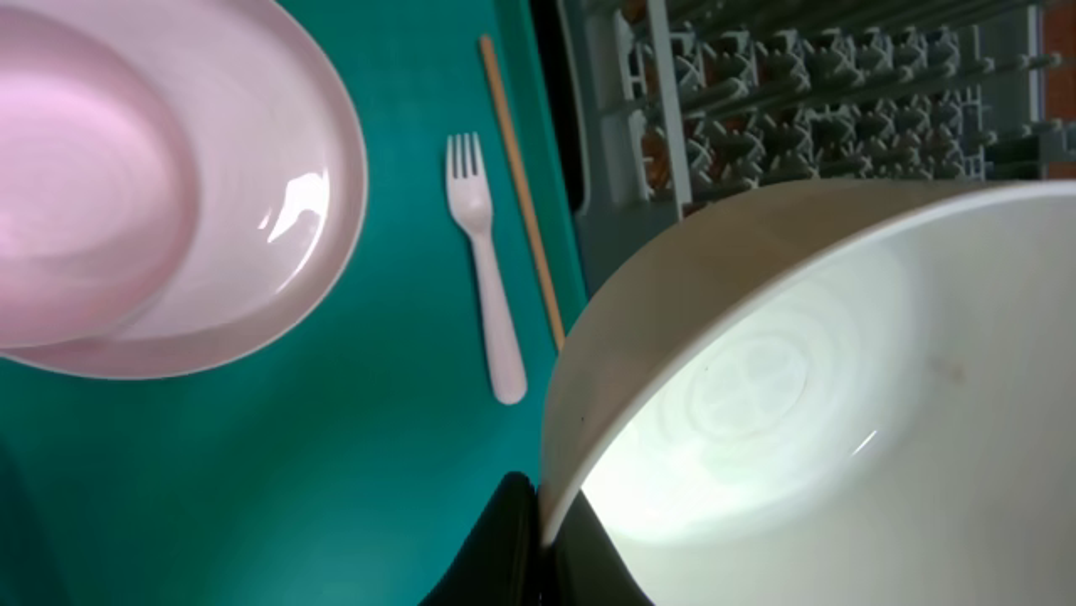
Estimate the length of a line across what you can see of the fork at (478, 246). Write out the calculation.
Real size: about 16.0 cm
Opposite edges: (456, 135), (510, 402)
Apparent size = sqrt((510 - 456)^2 + (402 - 135)^2) = 272 px
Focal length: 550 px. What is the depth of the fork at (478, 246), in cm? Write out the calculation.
Distance = focal length * real size / apparent size = 550 * 16.0 / 272 = 32.4 cm
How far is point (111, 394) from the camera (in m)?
0.25
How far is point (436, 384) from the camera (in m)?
0.32
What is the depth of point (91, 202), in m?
0.23
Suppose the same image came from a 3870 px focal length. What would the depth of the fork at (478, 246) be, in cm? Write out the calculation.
Distance = focal length * real size / apparent size = 3870 * 16.0 / 272 = 227.6 cm
